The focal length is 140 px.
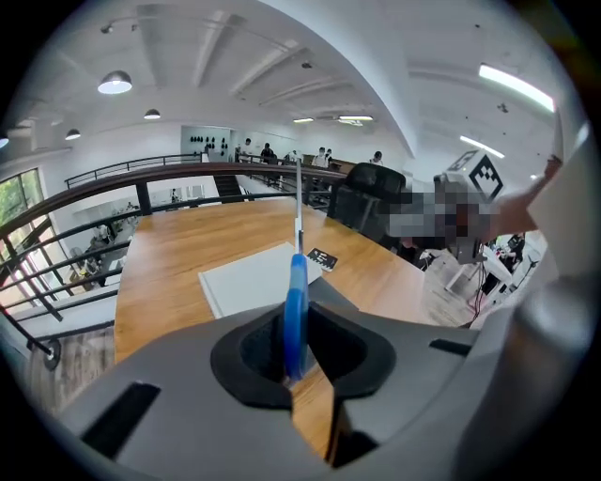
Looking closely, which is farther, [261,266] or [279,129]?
[279,129]

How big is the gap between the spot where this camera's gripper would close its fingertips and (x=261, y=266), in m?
0.232

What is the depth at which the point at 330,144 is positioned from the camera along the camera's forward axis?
5378 millimetres

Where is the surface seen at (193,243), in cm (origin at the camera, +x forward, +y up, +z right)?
(43.4, -2.8, -37.2)

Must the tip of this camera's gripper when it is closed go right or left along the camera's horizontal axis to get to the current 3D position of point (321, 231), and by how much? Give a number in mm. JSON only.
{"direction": "right", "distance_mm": 105}

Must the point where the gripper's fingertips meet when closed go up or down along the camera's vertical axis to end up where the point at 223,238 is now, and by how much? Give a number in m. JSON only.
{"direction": "up", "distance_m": 0.045}

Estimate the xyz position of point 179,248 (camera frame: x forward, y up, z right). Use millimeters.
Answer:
(398, -43, -405)

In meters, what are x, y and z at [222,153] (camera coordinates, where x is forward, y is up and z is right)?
(5.259, 3.626, -3.372)

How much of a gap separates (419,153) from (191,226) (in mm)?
5683

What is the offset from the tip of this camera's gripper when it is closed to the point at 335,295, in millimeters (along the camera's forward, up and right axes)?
(204, -87, 79)

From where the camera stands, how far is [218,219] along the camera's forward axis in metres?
0.615

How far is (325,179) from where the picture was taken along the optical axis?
1.457 meters

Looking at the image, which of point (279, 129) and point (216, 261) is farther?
point (279, 129)

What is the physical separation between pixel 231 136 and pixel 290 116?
9.138ft

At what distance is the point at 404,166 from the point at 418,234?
5.493m

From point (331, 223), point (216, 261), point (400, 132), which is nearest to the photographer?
point (216, 261)

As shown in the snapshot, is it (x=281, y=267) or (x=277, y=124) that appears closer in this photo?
(x=281, y=267)

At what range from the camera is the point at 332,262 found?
487 mm

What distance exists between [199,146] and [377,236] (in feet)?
23.104

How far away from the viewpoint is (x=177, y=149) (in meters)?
4.001

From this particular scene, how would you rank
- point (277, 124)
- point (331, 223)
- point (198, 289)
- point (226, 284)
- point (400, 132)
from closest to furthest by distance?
point (226, 284) → point (198, 289) → point (331, 223) → point (400, 132) → point (277, 124)

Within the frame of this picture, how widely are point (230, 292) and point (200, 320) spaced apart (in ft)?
0.341

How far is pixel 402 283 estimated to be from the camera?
45.0 cm

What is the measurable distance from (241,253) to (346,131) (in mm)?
6423

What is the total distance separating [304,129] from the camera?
5681 mm

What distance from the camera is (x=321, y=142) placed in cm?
553.7

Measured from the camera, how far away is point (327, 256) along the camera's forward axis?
0.517 meters
